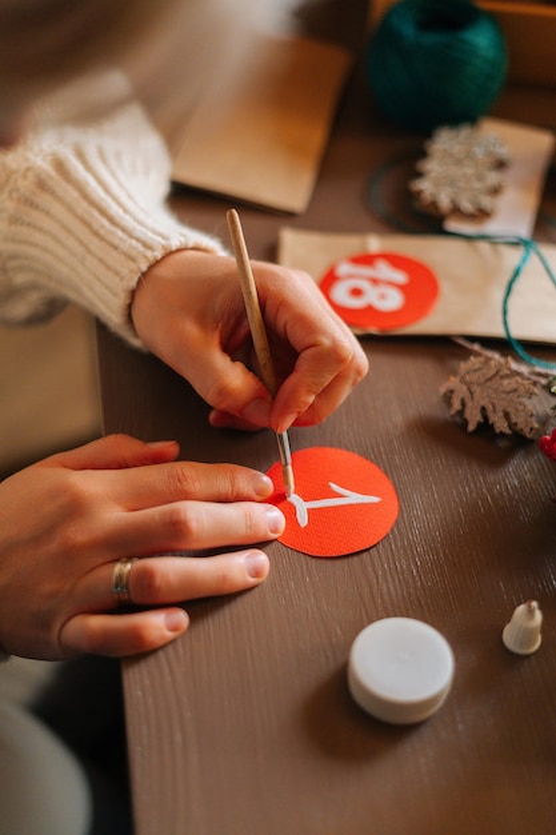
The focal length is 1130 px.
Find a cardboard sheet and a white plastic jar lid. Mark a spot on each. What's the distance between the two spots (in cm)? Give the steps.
Cardboard sheet: pixel (266, 126), depth ≈ 69.3 cm
White plastic jar lid: pixel (400, 670), depth ≈ 40.9 cm
Offset across the image ≈ 27.6 cm
Depth offset = 69.3 − 40.9 = 28.4 cm
Total distance = √(offset across the image² + depth offset²) = √(27.6² + 28.4²) = 39.6 cm
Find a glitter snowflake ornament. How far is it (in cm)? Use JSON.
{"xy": [460, 172], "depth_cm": 63.6}
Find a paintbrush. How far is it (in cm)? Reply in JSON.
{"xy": [259, 335], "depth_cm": 47.5}
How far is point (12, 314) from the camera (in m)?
0.618
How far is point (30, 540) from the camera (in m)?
0.454
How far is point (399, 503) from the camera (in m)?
0.474
